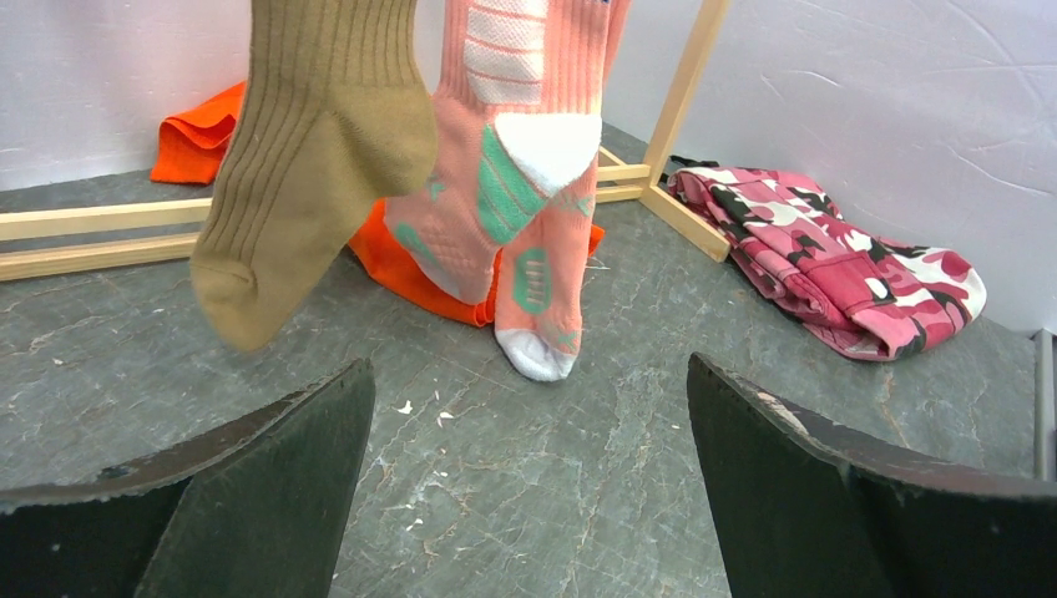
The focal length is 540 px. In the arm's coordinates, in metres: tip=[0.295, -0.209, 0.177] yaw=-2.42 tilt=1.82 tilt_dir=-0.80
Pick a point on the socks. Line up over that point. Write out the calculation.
Socks: at (499, 187)
Spot straight below the gripper: below the picture
Gap right in the picture ≈ -0.014 m
Gap up in the picture ≈ 0.157 m
Picture right, in the arm's axes = (cos(yaw), sin(yaw)) = (cos(-2.42), sin(-2.42)) = (-0.751, -0.661)
Picture up, in the arm's axes = (-sin(yaw), cos(yaw)) = (0.661, -0.751)
Move = gap right × picture right + gap up × picture up = -0.014 × (-0.751, -0.661) + 0.157 × (0.661, -0.751) = (0.114, -0.109) m
Target = tip + move = (0.295, -0.209) + (0.114, -0.109) = (0.409, -0.318) m
Distance to move = √(0.114² + (-0.109)²) = 0.158 m
Lined up before moving (within 0.02 m)? 0.158 ≥ 0.02, so no
